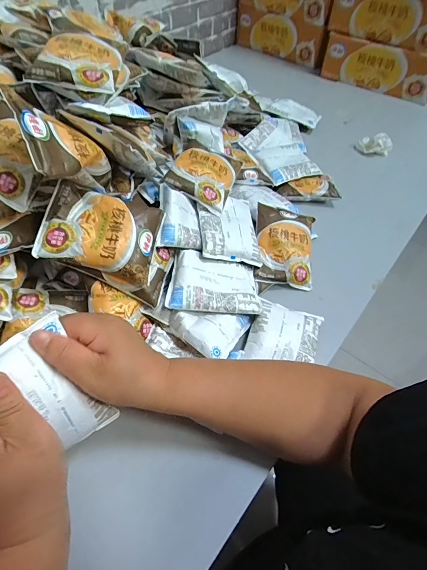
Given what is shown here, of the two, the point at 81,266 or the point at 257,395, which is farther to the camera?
the point at 81,266

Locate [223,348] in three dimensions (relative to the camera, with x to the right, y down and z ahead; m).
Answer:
(0.013, 0.079, 0.415)

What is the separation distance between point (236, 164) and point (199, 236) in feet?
0.514

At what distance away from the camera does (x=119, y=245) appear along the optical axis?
0.380m

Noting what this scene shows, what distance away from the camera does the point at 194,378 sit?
0.318m

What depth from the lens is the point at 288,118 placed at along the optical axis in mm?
790

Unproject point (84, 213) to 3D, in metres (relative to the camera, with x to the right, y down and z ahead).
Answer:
(-0.151, -0.083, 0.391)

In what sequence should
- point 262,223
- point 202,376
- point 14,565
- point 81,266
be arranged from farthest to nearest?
point 262,223 > point 81,266 > point 202,376 > point 14,565

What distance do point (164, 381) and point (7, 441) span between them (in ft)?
0.412

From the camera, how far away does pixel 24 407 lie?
0.848 feet

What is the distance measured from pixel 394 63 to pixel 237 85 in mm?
555

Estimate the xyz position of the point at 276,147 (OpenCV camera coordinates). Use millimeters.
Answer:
(126, -272, 663)

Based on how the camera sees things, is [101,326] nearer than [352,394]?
Yes

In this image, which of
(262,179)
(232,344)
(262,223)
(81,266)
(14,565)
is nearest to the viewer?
(14,565)

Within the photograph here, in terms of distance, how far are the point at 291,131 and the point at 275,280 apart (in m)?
0.438

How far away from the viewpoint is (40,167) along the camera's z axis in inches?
12.54

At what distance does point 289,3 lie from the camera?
3.187ft

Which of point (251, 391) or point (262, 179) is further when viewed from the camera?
point (262, 179)

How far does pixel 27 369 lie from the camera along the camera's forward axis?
27.3 centimetres

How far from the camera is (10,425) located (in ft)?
0.806

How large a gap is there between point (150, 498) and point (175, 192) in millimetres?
366

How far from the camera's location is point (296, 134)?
0.756 m

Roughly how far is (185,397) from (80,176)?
0.272 metres
